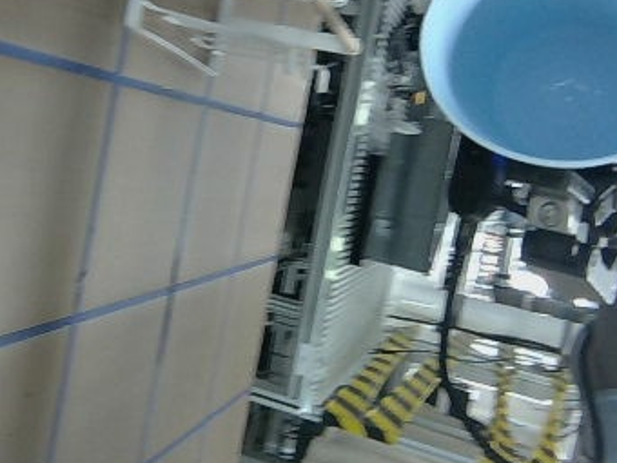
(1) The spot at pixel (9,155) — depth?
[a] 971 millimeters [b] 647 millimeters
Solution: [b]
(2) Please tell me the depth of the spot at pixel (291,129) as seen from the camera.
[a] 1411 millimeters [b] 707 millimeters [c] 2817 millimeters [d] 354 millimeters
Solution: [a]
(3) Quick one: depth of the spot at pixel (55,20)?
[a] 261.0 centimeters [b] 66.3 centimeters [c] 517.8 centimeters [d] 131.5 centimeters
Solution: [b]
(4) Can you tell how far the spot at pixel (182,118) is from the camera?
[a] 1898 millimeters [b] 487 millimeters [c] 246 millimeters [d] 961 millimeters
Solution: [d]
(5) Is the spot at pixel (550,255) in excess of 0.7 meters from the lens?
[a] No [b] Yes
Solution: [a]
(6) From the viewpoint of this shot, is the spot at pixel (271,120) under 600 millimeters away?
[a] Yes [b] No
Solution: [b]
